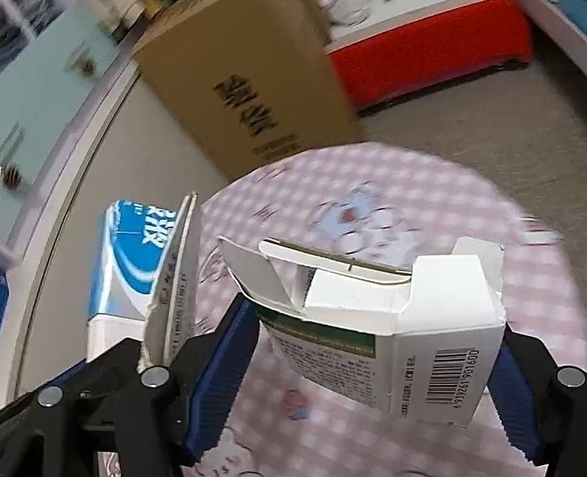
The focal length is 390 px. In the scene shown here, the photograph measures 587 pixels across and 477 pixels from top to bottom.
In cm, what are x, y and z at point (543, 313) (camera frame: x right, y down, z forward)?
(19.4, 6.5, 25.9)

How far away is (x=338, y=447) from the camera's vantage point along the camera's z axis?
0.959 feet

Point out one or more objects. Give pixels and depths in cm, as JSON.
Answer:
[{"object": "blue medicine box", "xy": [134, 254], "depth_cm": 17.7}]

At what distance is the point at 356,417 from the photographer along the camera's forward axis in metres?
0.300

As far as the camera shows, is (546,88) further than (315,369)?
Yes

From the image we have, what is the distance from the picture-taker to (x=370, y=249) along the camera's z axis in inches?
14.94

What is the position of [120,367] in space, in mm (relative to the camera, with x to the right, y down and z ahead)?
(-74, 54, 146)

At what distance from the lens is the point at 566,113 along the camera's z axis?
1.085 metres

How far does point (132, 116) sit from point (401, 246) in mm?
892

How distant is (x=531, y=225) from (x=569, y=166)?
977 millimetres

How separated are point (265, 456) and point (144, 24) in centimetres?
133.8

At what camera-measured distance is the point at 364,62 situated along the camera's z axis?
131.8 cm

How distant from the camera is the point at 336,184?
1.471 feet

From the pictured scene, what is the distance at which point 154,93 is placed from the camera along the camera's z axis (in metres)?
1.077

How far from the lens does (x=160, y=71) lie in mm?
993

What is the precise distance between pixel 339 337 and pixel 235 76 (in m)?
1.044

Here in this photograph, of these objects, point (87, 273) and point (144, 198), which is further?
point (144, 198)

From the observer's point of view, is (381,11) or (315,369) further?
(381,11)
